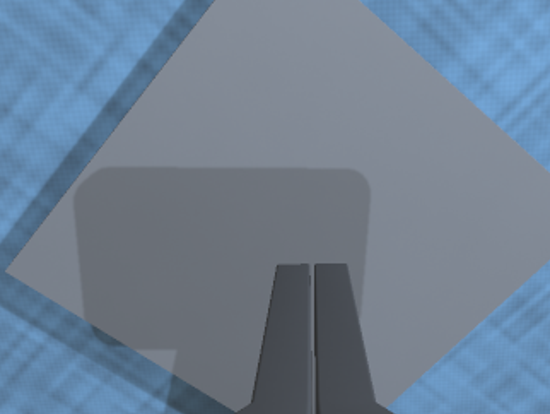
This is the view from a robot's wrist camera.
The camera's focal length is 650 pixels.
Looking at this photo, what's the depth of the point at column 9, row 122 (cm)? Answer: 15.8 centimeters
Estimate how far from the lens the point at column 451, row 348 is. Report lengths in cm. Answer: 18.0 centimeters
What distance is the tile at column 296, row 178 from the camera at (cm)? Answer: 15.8 centimeters
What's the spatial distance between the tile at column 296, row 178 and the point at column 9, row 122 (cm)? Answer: 7.0 centimeters
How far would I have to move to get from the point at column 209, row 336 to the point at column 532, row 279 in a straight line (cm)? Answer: 9.0 centimeters
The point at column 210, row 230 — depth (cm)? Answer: 16.4 centimeters
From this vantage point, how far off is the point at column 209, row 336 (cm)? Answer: 17.7 centimeters
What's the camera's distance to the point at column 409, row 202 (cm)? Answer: 16.1 centimeters
